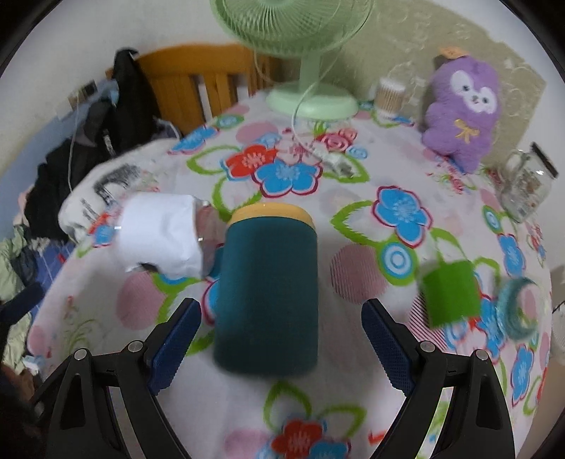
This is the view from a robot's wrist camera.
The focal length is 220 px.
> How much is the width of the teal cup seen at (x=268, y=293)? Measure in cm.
approx. 6.4 centimeters
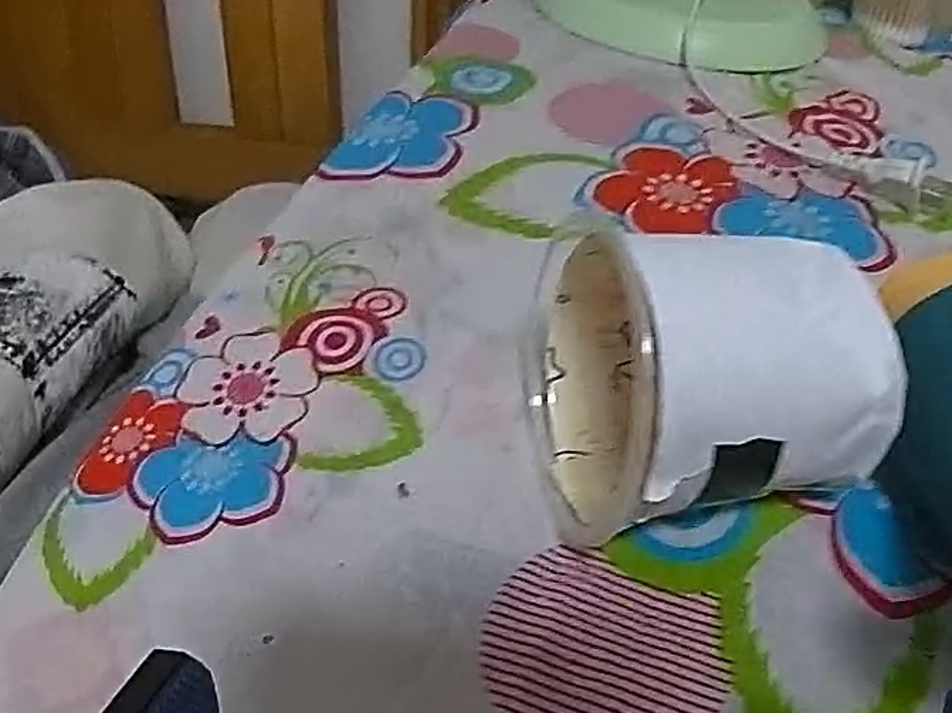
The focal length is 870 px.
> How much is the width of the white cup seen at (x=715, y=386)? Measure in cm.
approx. 6.1 centimeters
